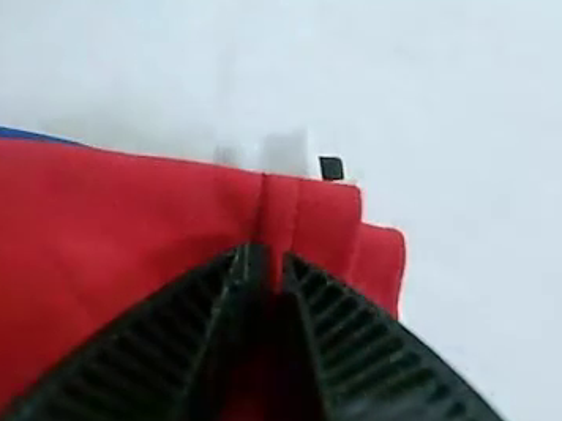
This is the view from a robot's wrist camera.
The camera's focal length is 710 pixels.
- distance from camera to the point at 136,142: 19.6 cm
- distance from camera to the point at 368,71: 23.5 cm
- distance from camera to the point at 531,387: 22.0 cm
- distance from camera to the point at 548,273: 23.7 cm
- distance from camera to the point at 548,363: 22.5 cm
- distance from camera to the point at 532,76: 26.4 cm
